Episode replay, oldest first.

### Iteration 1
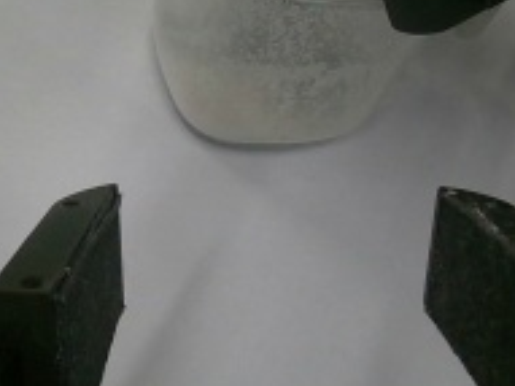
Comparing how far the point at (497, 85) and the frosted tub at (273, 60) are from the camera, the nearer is the frosted tub at (273, 60).
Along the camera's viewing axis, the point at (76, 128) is 18 centimetres out.

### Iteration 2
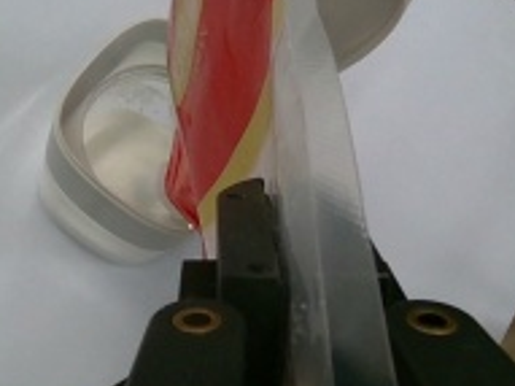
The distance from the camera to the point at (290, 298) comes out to 9 centimetres.
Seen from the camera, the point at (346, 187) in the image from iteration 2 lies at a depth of 8 centimetres.

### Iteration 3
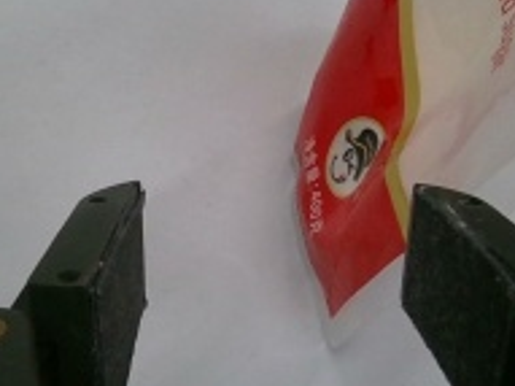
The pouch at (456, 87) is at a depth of 14 centimetres.
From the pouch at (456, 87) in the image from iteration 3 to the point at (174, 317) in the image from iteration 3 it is 9 centimetres.
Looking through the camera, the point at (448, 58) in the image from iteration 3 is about 14 centimetres away.
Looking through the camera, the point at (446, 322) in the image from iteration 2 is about 8 centimetres away.
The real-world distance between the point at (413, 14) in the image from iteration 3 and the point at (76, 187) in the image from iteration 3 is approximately 11 centimetres.
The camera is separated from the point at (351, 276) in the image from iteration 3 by 15 centimetres.
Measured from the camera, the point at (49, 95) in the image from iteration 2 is 30 centimetres away.
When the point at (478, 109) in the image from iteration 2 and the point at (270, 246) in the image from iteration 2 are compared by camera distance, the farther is the point at (478, 109) in the image from iteration 2.
